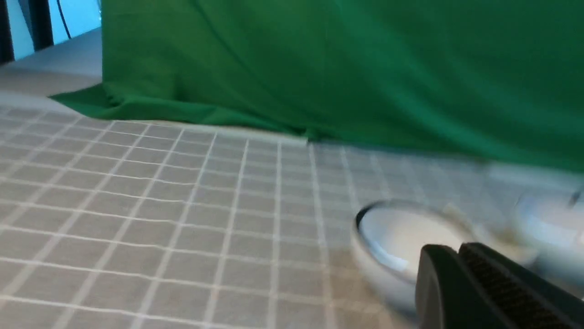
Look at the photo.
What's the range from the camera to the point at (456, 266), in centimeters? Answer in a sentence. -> Along the camera's viewing axis, the point at (456, 266) is 10 cm out.
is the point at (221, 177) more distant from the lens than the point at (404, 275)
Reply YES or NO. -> YES.
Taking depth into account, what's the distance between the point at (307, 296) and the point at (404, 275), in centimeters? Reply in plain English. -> Straight-line distance, the point at (307, 296) to the point at (404, 275): 8 cm.
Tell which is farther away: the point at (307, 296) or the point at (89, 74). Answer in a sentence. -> Of the point at (307, 296) and the point at (89, 74), the one with the larger depth is the point at (89, 74).
